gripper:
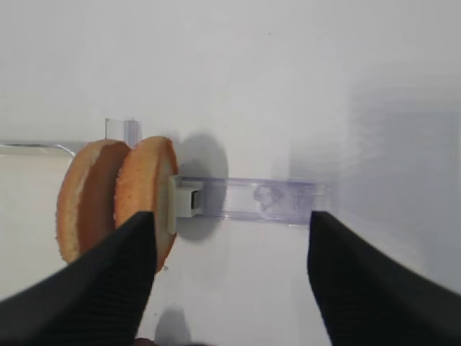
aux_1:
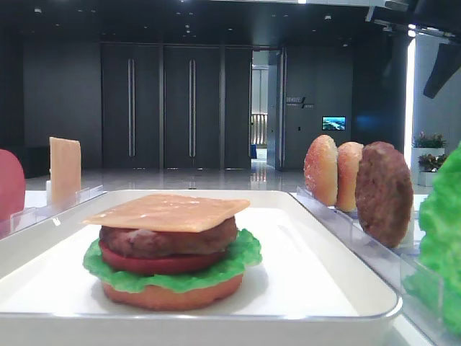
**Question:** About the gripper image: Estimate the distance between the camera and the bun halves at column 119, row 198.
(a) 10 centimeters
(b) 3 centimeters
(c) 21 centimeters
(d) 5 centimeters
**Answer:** (c) 21 centimeters

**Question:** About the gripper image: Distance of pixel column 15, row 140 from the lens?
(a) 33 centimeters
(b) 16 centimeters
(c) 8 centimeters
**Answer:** (a) 33 centimeters

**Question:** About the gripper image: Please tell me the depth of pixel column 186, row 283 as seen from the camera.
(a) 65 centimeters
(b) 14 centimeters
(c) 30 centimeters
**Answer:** (c) 30 centimeters

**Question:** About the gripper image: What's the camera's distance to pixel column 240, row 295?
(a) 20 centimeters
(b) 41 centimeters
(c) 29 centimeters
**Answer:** (c) 29 centimeters

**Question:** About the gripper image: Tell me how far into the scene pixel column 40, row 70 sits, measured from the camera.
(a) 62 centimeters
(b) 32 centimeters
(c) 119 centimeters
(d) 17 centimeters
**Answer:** (b) 32 centimeters

